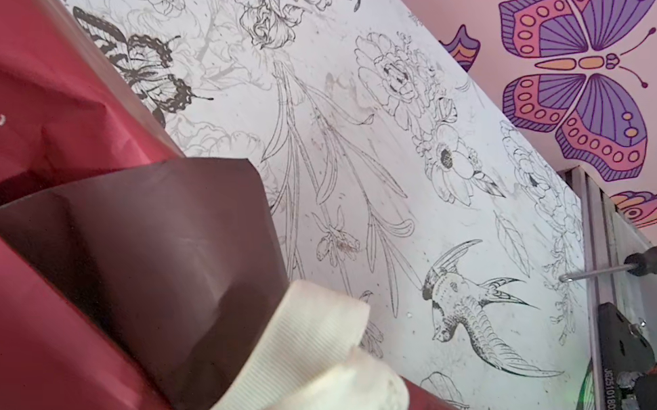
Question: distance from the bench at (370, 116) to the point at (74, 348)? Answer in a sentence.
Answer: That's roughly 12 inches.

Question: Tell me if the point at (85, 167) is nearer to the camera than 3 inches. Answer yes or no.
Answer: No.

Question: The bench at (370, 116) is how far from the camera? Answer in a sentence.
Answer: I'd estimate 15 inches.

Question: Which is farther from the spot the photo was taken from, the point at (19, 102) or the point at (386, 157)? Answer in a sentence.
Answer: The point at (386, 157) is the farther one.

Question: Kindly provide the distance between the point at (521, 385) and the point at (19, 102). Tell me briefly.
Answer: 14 inches

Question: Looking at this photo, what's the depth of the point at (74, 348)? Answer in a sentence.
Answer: I'd say 5 inches.

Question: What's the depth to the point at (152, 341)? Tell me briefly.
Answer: Depth: 5 inches.

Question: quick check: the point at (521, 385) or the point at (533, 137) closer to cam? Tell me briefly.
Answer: The point at (521, 385), it seems.

